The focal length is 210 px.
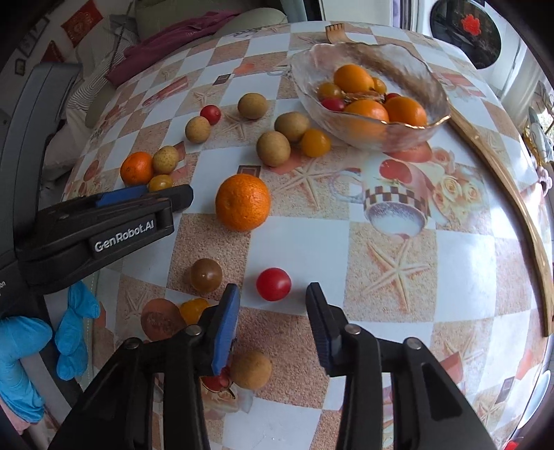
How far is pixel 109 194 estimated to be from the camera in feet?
0.437

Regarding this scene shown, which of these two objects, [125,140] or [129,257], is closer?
[129,257]

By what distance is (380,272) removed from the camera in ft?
0.390

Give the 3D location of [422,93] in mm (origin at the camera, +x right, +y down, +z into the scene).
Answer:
(133, -127, 120)

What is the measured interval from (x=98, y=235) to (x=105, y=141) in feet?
1.121

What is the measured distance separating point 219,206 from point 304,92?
0.093 m

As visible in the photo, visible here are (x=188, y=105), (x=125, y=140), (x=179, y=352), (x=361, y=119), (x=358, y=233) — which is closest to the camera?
(x=179, y=352)

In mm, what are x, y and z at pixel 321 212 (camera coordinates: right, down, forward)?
(33, -16, 139)

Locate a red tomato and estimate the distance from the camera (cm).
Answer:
[274, 284], 11.7 cm

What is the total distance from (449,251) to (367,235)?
6.5 cm

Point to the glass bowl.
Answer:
(409, 133)

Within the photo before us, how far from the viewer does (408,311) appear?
10.8 cm

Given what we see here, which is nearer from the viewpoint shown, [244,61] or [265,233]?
[265,233]

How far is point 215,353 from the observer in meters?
0.066

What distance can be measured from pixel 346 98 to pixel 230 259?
154 millimetres

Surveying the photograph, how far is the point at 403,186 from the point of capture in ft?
0.424

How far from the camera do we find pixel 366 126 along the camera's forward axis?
0.336ft

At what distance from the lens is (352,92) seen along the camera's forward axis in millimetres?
137

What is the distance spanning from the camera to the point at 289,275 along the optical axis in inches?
5.22
